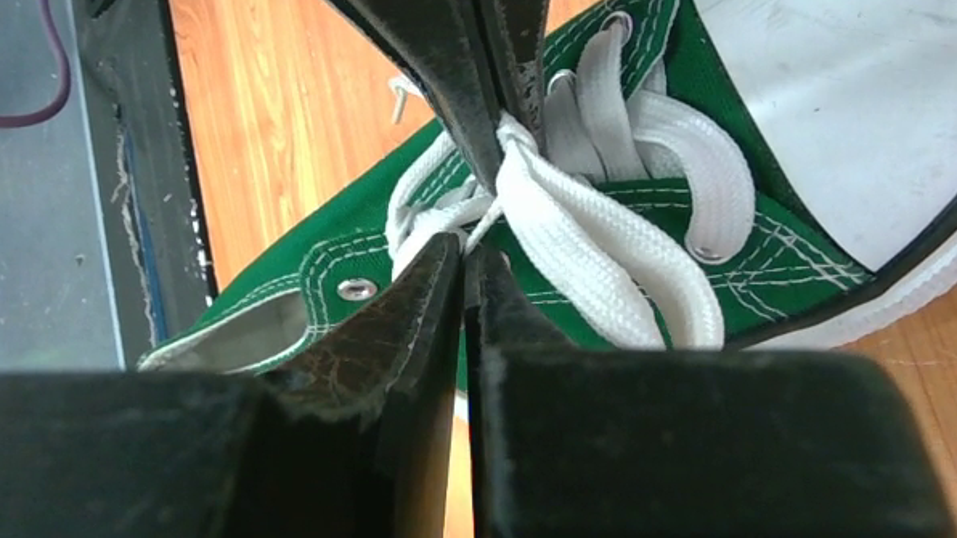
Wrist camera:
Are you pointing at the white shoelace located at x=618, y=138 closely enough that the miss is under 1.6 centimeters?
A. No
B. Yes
A. No
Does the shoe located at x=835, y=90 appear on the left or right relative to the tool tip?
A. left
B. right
B. right
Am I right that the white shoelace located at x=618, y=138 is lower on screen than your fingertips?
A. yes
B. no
B. no
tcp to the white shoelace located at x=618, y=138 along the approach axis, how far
0.013 meters
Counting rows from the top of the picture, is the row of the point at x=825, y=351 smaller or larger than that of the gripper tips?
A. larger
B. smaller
A. larger
